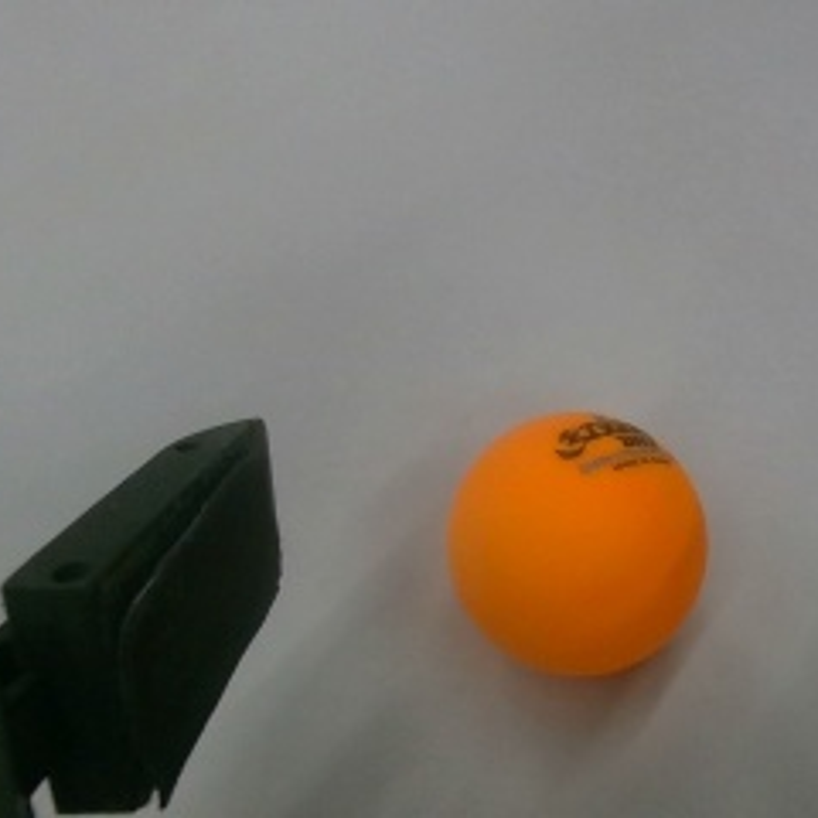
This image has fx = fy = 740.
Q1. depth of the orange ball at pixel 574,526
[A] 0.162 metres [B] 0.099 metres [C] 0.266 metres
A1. B

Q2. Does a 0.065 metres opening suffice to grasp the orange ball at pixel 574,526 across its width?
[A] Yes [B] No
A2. A

